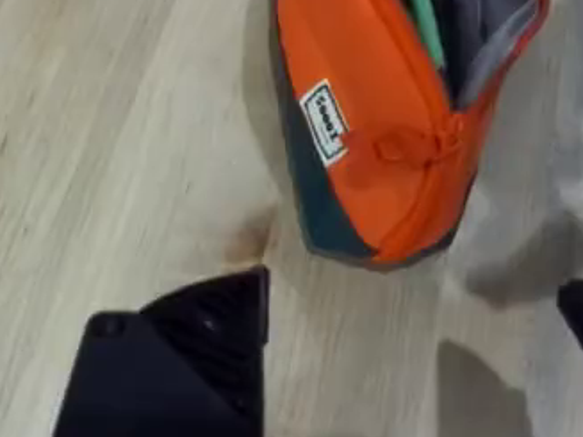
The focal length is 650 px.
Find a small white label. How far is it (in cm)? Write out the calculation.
Position in the image: (320, 104)
Edge pixels: (312, 88), (340, 158)
Size in pixels = √((340 - 312)² + (158 - 88)²) = 75 px
True size ≈ 3.7 cm
Distance = focal length · true size / size in pixels = 650 · 3.7 / 75 = 32.1 cm
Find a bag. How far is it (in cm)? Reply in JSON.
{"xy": [387, 116], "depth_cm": 27.2}
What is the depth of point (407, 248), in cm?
29.8
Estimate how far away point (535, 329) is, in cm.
32.6
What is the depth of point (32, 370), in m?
0.302
